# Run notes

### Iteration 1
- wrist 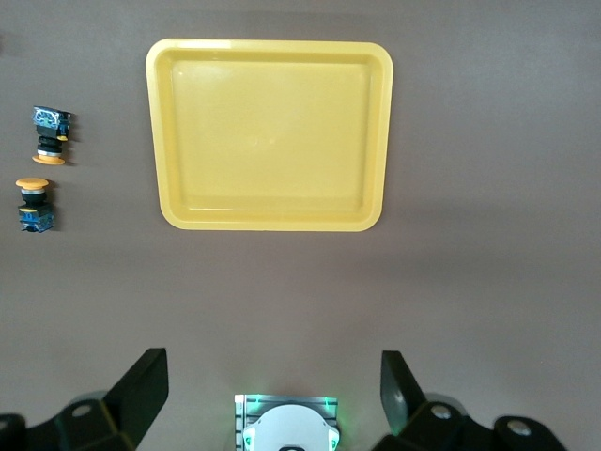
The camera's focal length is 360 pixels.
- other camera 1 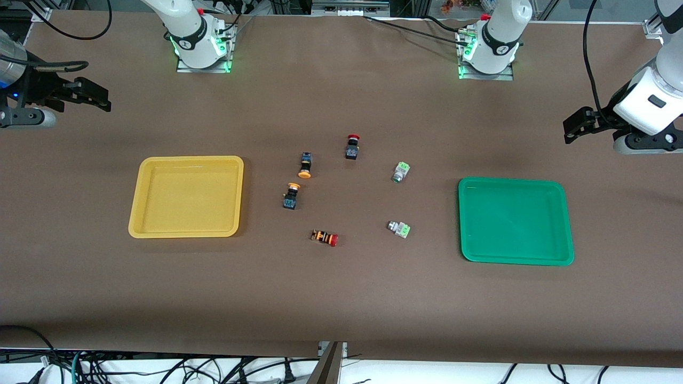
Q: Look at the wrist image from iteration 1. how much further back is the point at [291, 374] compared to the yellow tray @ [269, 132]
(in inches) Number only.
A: 5.5

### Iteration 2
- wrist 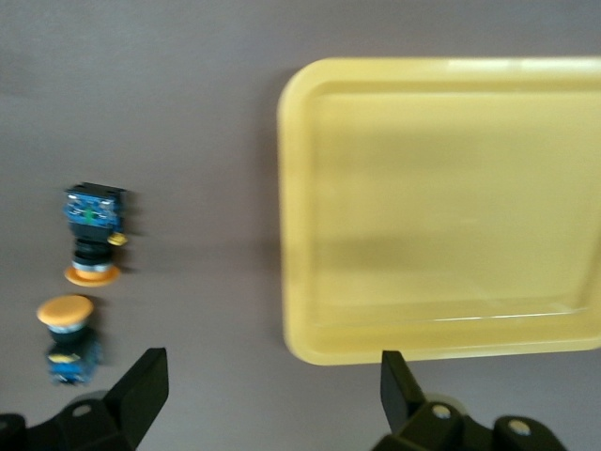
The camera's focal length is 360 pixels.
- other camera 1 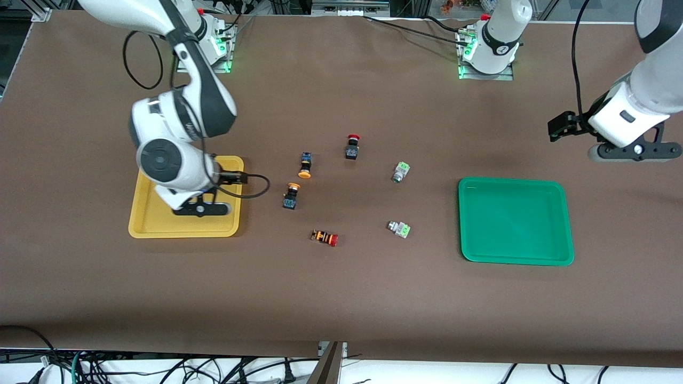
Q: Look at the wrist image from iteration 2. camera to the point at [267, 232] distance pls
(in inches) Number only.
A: 12.6
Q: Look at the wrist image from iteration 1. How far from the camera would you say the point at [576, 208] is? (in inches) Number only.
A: 22.9
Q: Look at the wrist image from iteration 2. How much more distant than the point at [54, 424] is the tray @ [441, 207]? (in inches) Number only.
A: 8.6
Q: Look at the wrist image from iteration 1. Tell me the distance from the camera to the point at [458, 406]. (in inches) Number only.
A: 27.8
